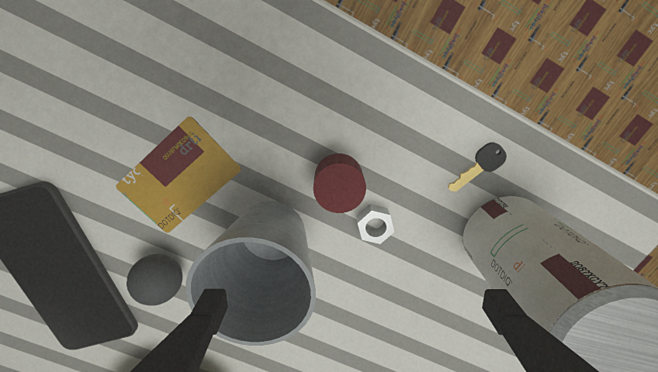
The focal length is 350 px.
Input: How far would the fingers have to move in a straight line to touch the cup, in centimetres? Roughly is fine. Reply in plain English.
Output: The gap is 15cm.
Input: How far would the fingers have to move in a straight line to touch the ball, in centimetres? Roughly is fine. Reply in plain English.
Output: The gap is 19cm.
Input: How far would the fingers have to move in a straight line to touch the card, in centimetres? Roughly is fine. Reply in plain English.
Output: The gap is 19cm.
Input: How far would the fingers have to move in a straight line to touch the nut, in centimetres? Roughly is fine. Reply in plain English.
Output: The gap is 14cm.
Input: How far would the fingers have to move in a straight line to touch the key, in centimetres? Roughly is fine. Reply in plain English.
Output: The gap is 18cm.
Input: How far would the fingers have to move in a straight line to touch the cylinder near (339,184), in centimetres? Roughly is fine. Reply in plain English.
Output: The gap is 11cm.
